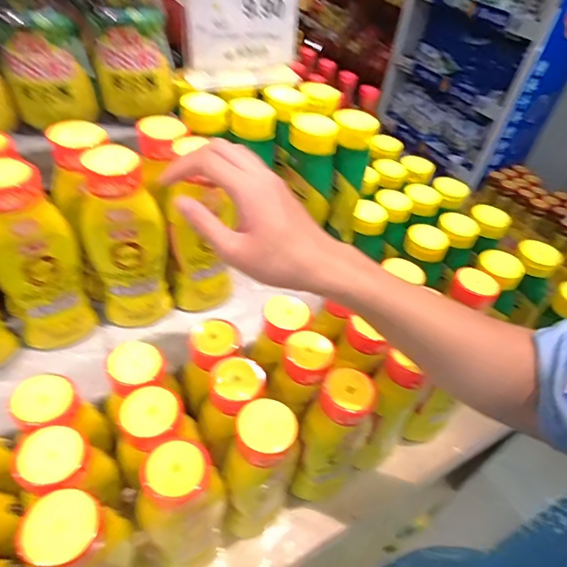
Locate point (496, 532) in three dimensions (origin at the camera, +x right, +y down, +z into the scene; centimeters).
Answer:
(57.7, 67.6, 116.9)

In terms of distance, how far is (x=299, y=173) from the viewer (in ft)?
1.748

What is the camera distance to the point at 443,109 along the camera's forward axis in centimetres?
185.5

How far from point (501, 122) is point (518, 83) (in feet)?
0.478

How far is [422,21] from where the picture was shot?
1.756m

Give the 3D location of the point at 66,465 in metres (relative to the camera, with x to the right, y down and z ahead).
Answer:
(-0.180, 0.151, 0.358)

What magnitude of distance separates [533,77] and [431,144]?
46.4 cm

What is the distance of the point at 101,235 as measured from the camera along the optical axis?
1.523 feet

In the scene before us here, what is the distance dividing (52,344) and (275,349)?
0.857ft

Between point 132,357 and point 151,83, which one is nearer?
point 132,357

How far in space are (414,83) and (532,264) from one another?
1.614m

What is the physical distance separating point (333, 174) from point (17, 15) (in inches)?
14.34

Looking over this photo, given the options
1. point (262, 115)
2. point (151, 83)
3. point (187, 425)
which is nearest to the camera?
point (187, 425)

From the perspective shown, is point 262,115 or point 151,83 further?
point 262,115

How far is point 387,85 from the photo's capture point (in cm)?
195.9

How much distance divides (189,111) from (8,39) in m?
0.184

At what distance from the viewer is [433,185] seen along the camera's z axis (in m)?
0.709

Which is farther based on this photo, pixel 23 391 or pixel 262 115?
pixel 262 115

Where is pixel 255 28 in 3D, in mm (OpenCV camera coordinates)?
(-35, -325, 550)

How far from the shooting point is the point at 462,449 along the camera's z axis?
576mm

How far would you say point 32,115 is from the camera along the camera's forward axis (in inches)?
18.35

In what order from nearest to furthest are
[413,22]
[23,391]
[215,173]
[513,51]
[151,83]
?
[215,173]
[23,391]
[151,83]
[513,51]
[413,22]

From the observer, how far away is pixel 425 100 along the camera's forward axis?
1.913 m
